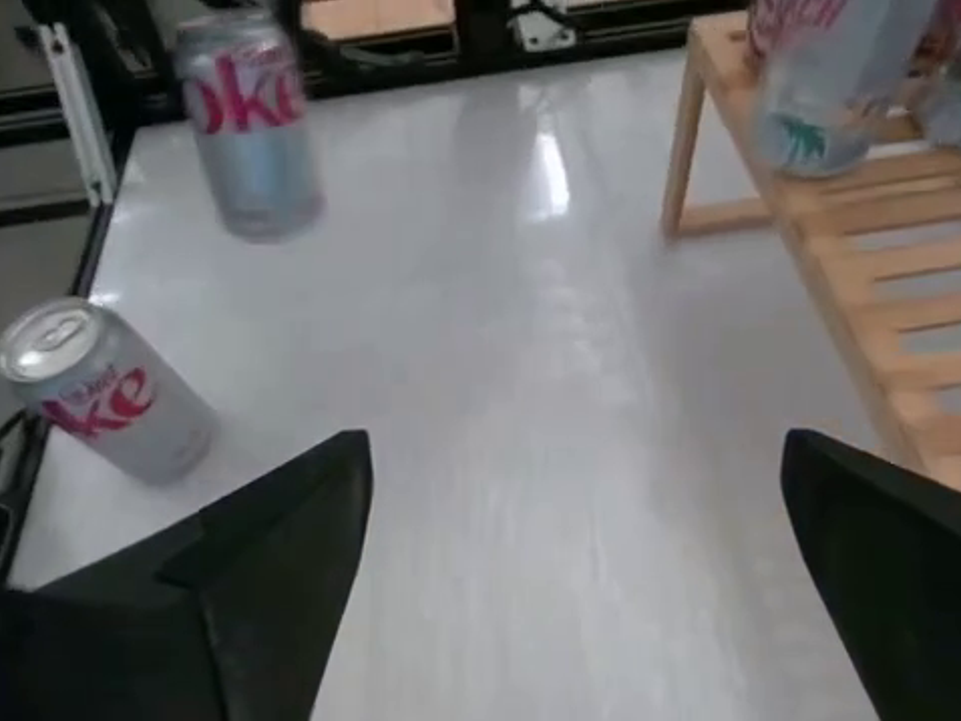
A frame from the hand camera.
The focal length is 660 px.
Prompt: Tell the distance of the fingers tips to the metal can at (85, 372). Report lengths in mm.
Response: 332

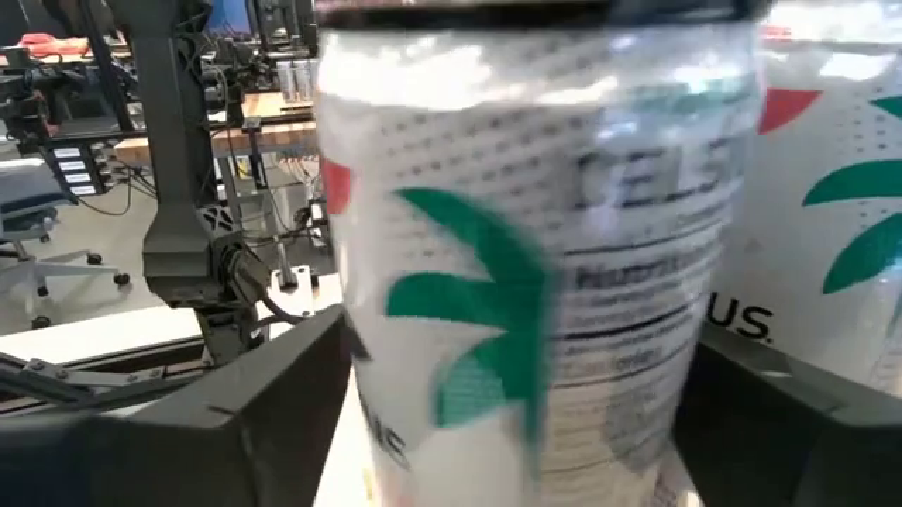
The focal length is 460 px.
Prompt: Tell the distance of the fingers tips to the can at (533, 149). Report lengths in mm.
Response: 63

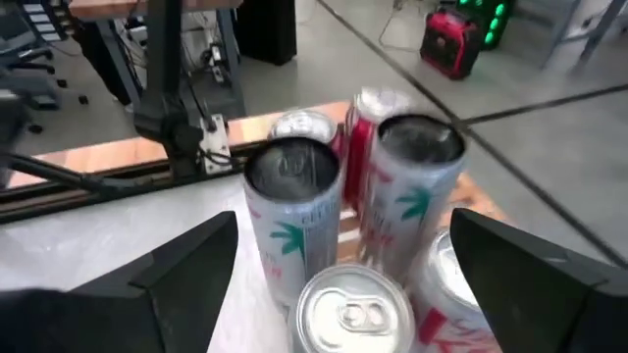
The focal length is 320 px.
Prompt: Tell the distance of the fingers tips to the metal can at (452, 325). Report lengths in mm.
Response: 93

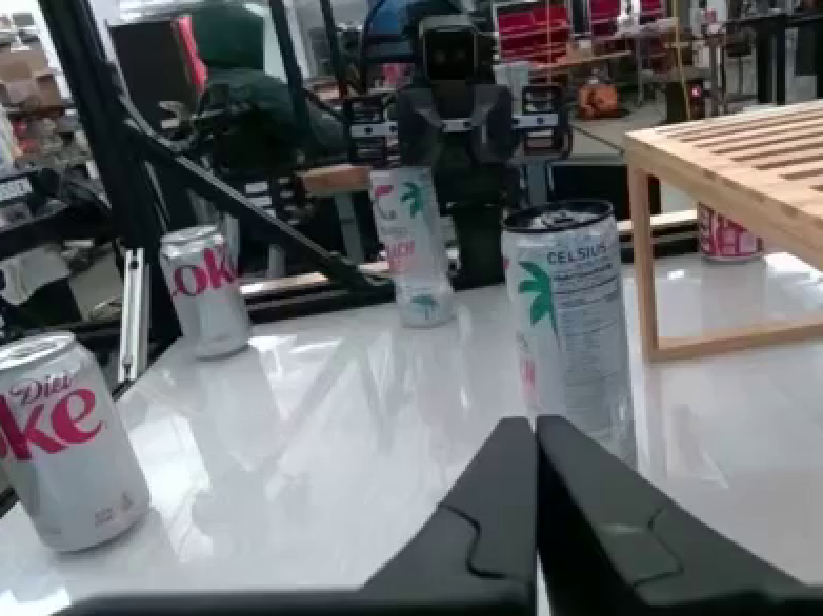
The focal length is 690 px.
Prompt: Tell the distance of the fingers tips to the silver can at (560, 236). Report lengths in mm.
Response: 216

